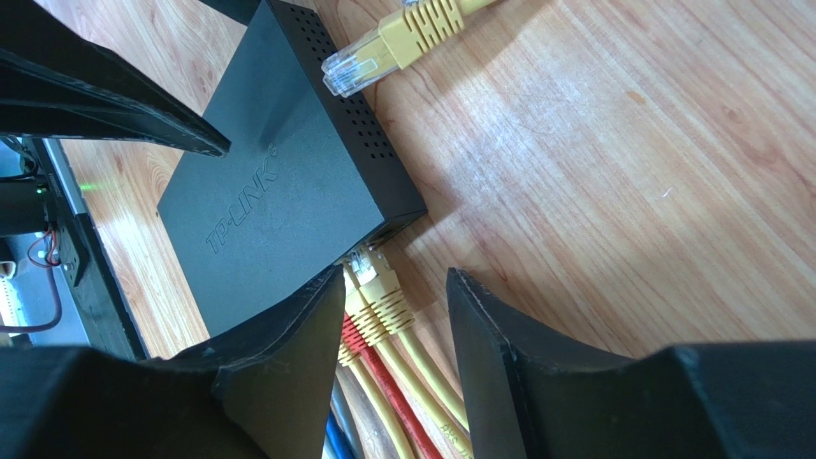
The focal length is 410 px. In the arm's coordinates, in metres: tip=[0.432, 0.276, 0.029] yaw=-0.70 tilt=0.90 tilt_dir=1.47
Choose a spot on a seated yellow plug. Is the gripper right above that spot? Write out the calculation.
Seated yellow plug: at (382, 298)
Spot straight below the gripper: (422, 266)
Offset right in the image: about -0.009 m
Offset up in the image: about -0.011 m
Image right, in the arm's axes = (cos(yaw), sin(yaw)) = (cos(-0.70), sin(-0.70)) = (0.765, -0.644)
Image up, in the arm's axes = (-sin(yaw), cos(yaw)) = (0.644, 0.765)
Move = offset right * image right + offset up * image up = -0.009 * (0.765, -0.644) + (-0.011) * (0.644, 0.765) = (-0.014, -0.003) m
New position = tip + move = (0.432, 0.276) + (-0.014, -0.003) = (0.418, 0.273) m
Length of the move = sqrt((-0.014)^2 + (-0.003)^2) = 0.014 m
Lined up (within 0.02 m)? 0.014 < 0.02, so yes
